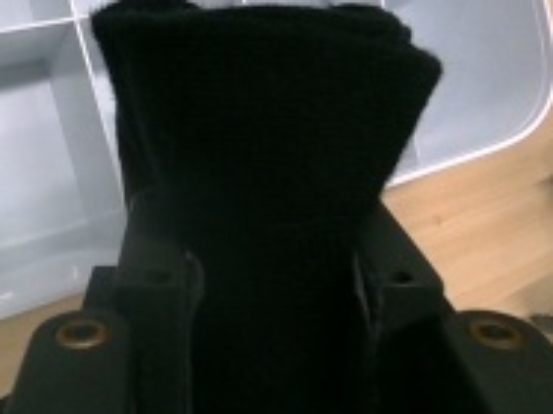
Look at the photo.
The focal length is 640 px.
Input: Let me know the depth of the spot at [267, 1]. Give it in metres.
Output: 0.247
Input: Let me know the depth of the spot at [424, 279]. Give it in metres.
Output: 0.085
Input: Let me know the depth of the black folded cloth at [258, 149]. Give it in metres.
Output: 0.082
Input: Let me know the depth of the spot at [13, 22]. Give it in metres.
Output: 0.235
